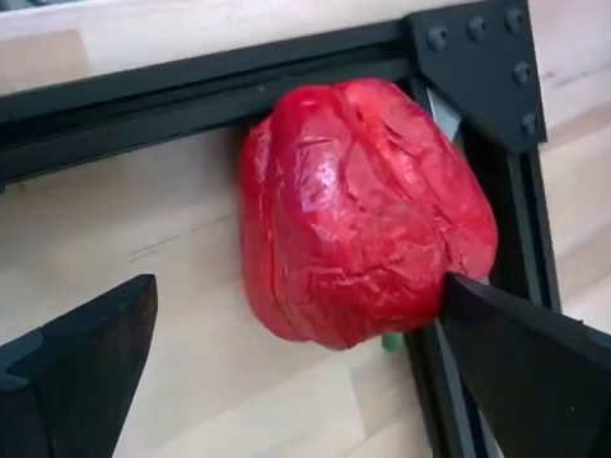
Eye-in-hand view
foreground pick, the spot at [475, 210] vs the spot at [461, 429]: the spot at [475, 210]
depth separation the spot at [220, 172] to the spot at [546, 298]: 5.9 cm
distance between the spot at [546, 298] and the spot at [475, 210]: 10.2 cm
